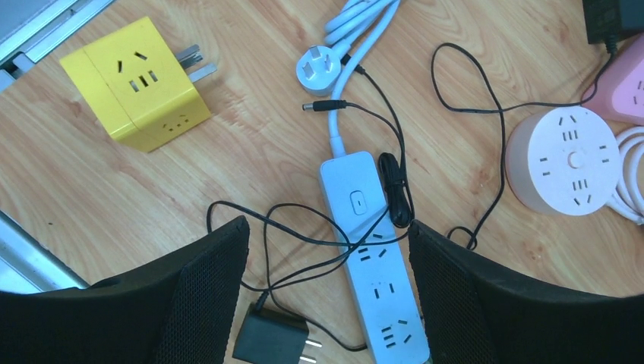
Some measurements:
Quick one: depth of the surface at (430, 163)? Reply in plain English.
From the lens, the surface at (430, 163) is about 297 mm away.
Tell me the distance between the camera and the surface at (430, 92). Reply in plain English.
Along the camera's viewing axis, the surface at (430, 92) is 300 mm out.
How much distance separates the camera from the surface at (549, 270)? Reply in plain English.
The picture puts the surface at (549, 270) at a depth of 315 mm.
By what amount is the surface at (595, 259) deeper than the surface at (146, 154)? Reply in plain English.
Behind the surface at (146, 154), at a greater camera distance, sits the surface at (595, 259), by 73 mm.
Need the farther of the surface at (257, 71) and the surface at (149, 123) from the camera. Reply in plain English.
Seen from the camera, of the surface at (257, 71) and the surface at (149, 123) the further one is the surface at (257, 71).
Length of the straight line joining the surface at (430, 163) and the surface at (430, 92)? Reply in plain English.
The segment joining the surface at (430, 163) and the surface at (430, 92) has a length of 65 mm.
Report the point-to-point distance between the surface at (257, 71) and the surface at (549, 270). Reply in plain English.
The Euclidean distance from the surface at (257, 71) to the surface at (549, 270) measures 330 mm.
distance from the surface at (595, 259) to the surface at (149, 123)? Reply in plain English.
In the real scene, the surface at (595, 259) and the surface at (149, 123) are separated by 416 mm, point to point.
